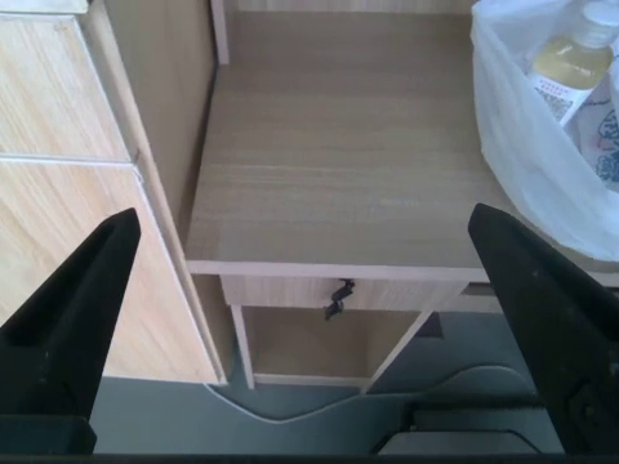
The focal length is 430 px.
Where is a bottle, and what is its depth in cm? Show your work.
Pixel: (574, 59)
Opposite edges: (553, 37), (603, 75)
Size in pixels = √((603 − 553)² + (75 − 37)²) = 63 px
Physical size ≈ 5.7 cm
Depth = focal length × physical size ÷ size in pixels = 430 × 5.7 ÷ 63 = 38.9 cm
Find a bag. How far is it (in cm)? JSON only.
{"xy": [586, 174], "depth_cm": 36.6}
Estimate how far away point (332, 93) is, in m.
0.575
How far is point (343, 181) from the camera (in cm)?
48.9
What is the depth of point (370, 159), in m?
0.507
